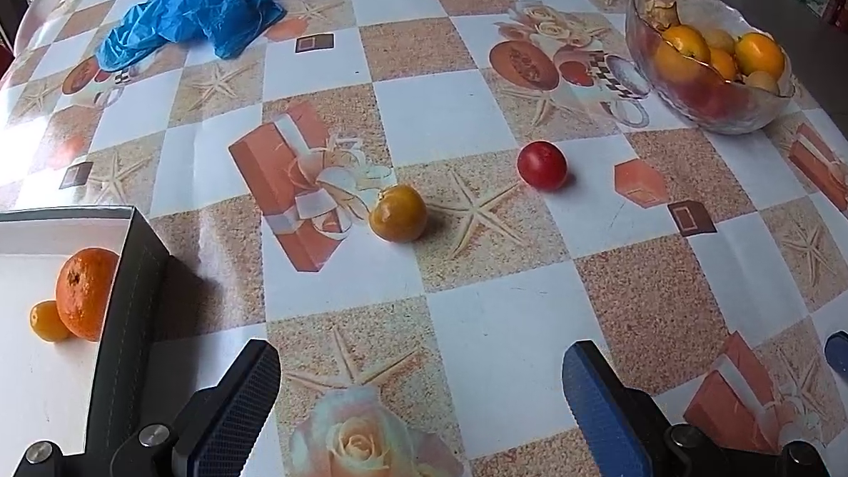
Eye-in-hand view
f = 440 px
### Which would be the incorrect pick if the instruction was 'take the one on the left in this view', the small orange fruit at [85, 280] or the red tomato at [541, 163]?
The red tomato.

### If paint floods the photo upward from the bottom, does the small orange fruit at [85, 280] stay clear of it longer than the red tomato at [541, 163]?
No.

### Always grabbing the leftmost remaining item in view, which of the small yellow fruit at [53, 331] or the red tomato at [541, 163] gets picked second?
The red tomato.

